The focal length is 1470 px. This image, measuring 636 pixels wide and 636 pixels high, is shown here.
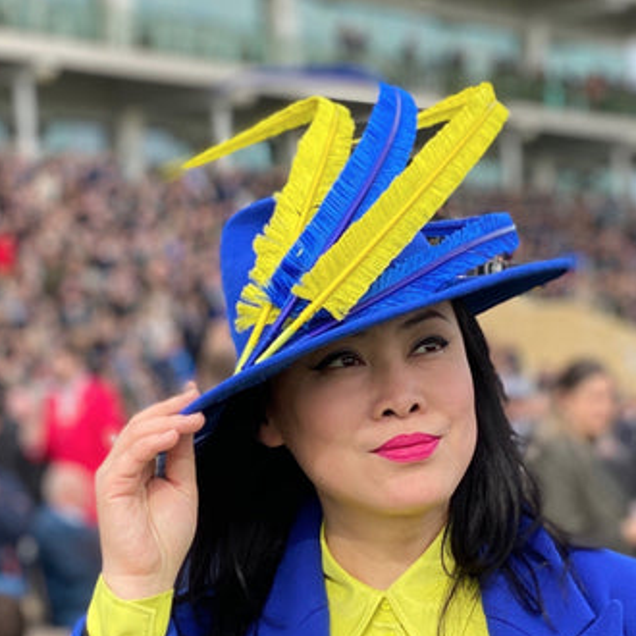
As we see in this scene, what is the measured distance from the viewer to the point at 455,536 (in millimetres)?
1731

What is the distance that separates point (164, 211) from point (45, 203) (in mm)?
2492

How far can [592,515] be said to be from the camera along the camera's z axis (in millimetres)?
5168

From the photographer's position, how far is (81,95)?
3449 centimetres

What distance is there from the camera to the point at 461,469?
1.66 metres

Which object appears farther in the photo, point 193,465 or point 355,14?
point 355,14

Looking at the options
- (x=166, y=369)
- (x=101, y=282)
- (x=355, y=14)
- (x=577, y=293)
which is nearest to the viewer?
(x=166, y=369)

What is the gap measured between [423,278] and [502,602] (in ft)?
1.27

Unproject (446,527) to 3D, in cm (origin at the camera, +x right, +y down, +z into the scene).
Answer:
(15, 25, 176)

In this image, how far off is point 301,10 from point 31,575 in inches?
1202

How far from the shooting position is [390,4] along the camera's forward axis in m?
40.8

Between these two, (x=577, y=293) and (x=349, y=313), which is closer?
(x=349, y=313)

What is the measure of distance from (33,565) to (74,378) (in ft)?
4.43

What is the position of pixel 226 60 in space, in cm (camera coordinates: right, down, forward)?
(-212, -598, 3474)

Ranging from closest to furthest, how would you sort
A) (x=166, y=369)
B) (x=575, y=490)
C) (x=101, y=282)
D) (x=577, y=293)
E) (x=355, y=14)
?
(x=575, y=490)
(x=166, y=369)
(x=101, y=282)
(x=577, y=293)
(x=355, y=14)

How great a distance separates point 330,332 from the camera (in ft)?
5.08

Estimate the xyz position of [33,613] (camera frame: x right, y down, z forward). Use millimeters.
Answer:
(-1941, 2021, 10031)

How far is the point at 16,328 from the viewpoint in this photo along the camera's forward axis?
16.5 m

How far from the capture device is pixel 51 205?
868 inches

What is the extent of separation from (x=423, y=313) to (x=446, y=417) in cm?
12

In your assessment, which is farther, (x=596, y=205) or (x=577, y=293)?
(x=596, y=205)

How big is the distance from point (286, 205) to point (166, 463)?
320 millimetres

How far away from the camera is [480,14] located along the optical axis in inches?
1727
